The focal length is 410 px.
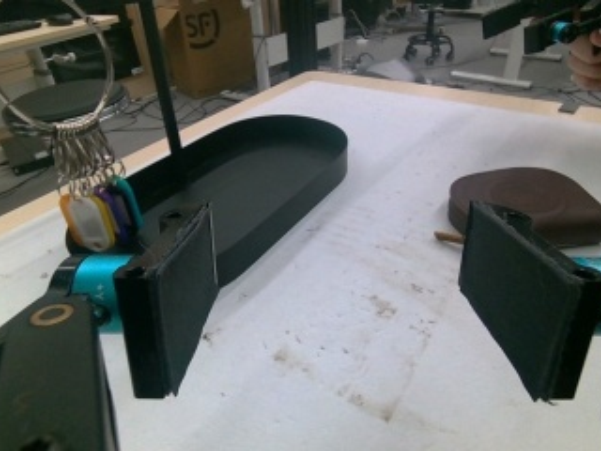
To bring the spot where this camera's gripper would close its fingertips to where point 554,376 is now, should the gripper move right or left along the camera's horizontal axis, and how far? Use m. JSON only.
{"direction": "right", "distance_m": 0.036}

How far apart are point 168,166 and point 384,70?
6.043 feet

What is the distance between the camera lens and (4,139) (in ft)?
6.888

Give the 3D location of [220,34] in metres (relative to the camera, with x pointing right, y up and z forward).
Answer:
(-0.496, 1.183, 2.522)

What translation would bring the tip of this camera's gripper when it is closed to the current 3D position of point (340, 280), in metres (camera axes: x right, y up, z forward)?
(0.019, -0.033, 0.182)

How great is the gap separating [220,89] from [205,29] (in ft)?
1.244

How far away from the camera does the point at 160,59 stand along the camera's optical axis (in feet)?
1.147

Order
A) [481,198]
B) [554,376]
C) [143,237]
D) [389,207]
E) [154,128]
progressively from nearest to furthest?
[554,376], [481,198], [143,237], [389,207], [154,128]

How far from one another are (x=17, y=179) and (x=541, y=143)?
2.101 m

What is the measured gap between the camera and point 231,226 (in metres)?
0.358

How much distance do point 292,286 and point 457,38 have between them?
379.3 centimetres

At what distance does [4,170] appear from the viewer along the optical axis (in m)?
1.944

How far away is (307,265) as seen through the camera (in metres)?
0.310

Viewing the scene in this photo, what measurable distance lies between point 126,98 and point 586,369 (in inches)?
46.80

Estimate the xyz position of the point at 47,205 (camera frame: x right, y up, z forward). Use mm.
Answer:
(-254, 20, 409)

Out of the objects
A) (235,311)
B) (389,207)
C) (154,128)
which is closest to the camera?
(235,311)

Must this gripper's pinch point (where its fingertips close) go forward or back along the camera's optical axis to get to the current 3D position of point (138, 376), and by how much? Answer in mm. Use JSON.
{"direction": "back", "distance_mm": 39}

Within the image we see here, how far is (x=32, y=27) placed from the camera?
4.405ft

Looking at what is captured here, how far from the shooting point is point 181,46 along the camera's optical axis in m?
2.460

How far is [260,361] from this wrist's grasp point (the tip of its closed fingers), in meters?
0.153

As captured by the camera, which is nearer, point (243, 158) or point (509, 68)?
point (243, 158)

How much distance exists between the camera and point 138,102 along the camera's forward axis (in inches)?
103.54

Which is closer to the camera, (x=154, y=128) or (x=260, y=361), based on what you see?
(x=260, y=361)

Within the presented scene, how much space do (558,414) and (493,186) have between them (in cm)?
18.4

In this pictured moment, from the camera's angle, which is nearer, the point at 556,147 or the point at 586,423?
the point at 586,423

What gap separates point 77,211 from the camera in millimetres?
305

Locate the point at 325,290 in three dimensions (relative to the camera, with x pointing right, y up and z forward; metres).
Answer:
(0.018, -0.046, 0.288)
